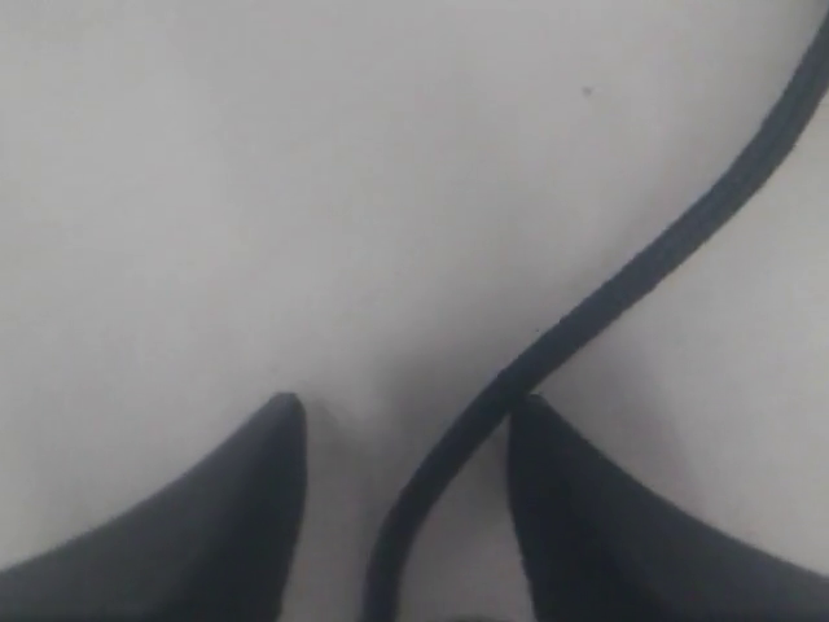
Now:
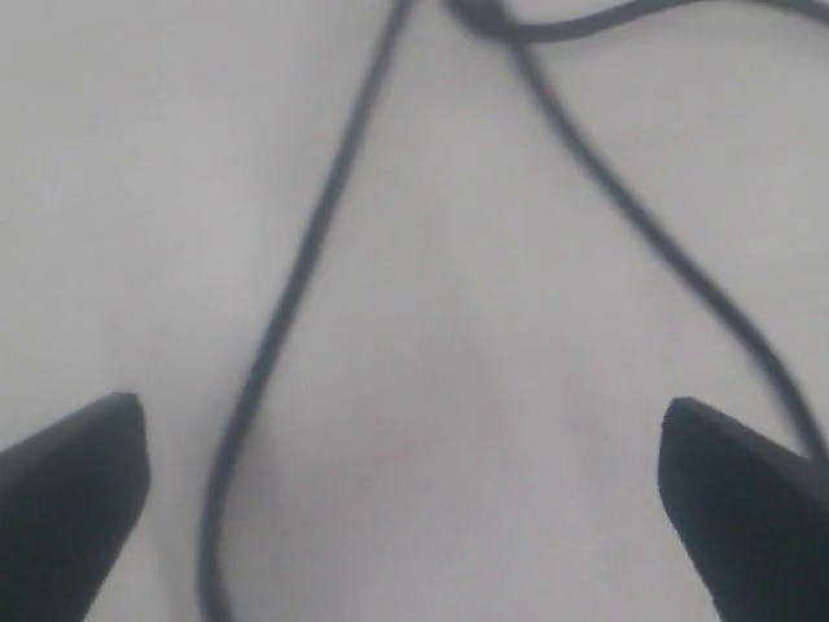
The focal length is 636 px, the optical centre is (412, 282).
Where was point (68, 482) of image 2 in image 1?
on the gripper
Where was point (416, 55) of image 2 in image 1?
out of view
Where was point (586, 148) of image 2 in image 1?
out of view
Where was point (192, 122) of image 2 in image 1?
[310, 59]
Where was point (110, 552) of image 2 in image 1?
on the gripper
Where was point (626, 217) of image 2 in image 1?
out of view
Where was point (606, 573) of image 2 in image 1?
out of view
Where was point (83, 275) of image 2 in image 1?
[174, 296]
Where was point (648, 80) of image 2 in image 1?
out of view
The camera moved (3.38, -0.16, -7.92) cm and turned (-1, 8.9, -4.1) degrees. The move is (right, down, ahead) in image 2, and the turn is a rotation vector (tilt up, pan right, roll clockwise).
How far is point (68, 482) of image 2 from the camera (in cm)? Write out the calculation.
In image 1: it moves with the camera, so can't triangulate
Estimated depth: about 9.4 cm
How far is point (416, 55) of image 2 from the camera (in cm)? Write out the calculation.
In image 1: out of view, so can't triangulate
Estimated depth: about 23.3 cm
